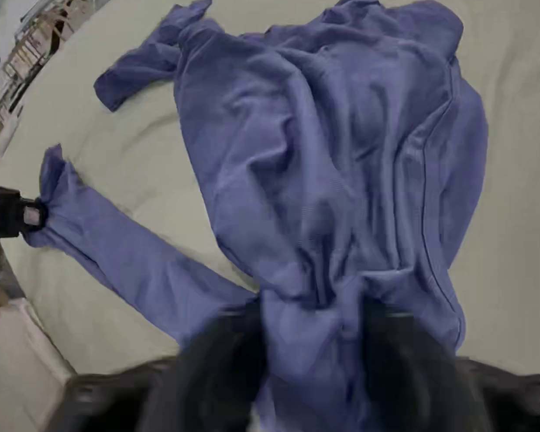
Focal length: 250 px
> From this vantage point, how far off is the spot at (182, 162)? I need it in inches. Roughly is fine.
8 in
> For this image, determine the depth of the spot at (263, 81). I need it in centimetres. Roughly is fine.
22 cm
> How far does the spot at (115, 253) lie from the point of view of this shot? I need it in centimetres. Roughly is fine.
23 cm
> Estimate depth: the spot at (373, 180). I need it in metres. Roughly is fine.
0.18 m
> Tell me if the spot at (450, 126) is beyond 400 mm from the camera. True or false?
false
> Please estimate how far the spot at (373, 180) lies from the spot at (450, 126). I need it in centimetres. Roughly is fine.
10 cm
